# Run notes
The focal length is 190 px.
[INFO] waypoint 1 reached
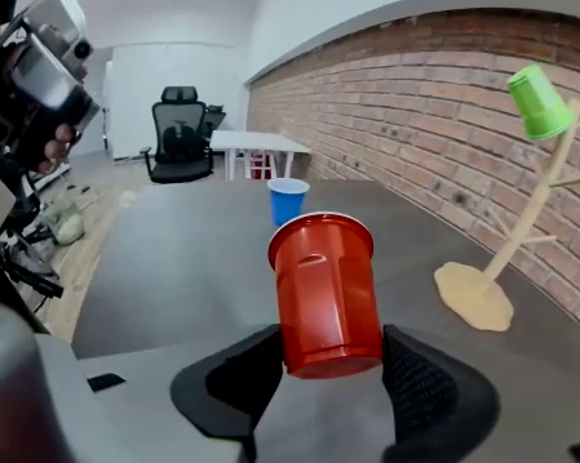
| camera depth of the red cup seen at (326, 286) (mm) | 86 |
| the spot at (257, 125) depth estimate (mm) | 2698 |
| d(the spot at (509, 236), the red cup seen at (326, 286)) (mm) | 310 |
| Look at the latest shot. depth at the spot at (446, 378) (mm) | 40 |
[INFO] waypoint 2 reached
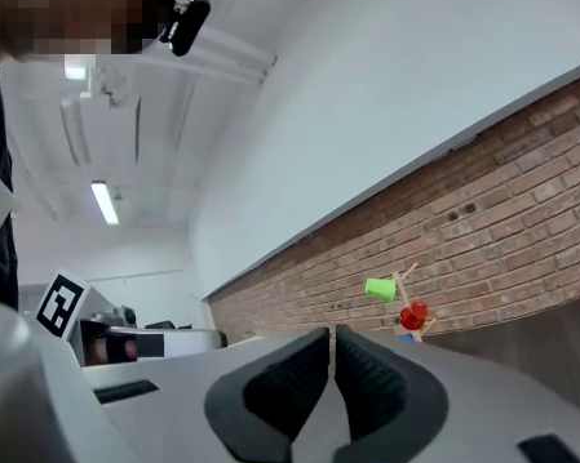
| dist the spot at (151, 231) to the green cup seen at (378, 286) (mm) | 4694 |
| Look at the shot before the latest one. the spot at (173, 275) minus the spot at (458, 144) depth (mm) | -151 |
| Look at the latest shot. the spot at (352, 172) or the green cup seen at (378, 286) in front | green cup seen at (378, 286) |
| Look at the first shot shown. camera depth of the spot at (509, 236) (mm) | 174 |
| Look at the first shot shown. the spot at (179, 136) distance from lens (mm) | 1833 |
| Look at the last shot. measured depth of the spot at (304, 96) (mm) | 1046 |
